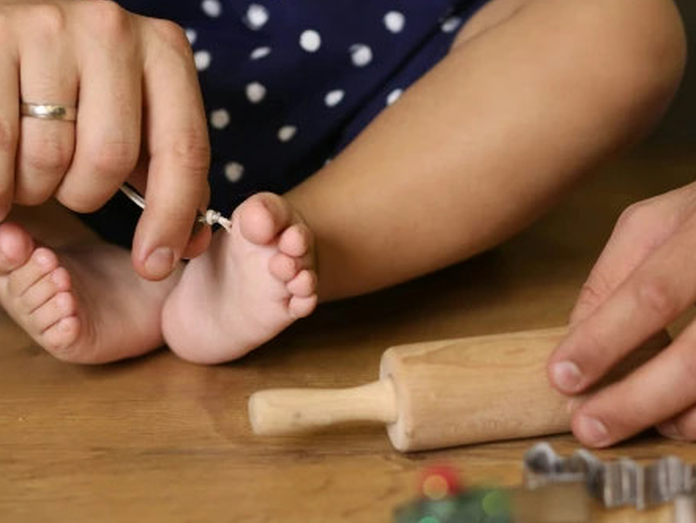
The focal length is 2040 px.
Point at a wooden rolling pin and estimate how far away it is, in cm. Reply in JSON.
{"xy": [444, 394], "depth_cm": 76.6}
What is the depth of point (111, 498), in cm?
75.5
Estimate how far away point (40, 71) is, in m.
0.762
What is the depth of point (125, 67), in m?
0.772
